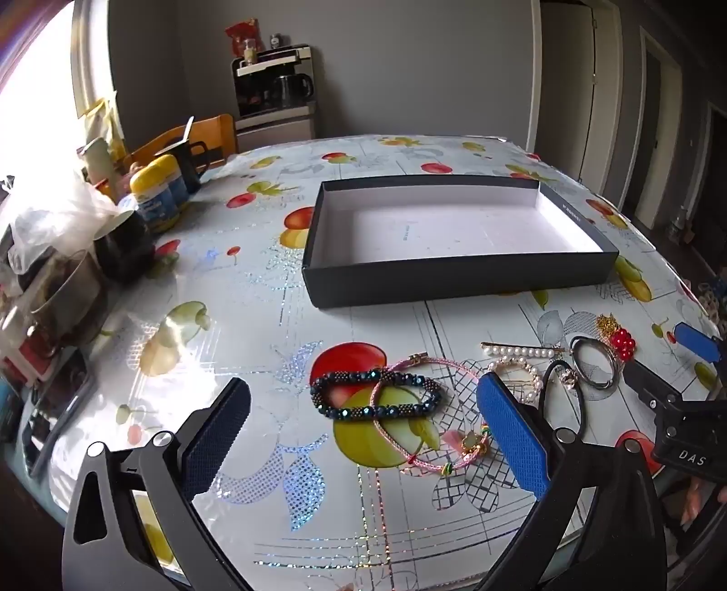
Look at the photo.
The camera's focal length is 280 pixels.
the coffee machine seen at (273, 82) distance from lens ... 0.996 meters
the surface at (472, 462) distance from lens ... 0.125 meters
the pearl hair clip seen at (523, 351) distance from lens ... 0.170 meters
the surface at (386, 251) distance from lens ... 0.260 meters
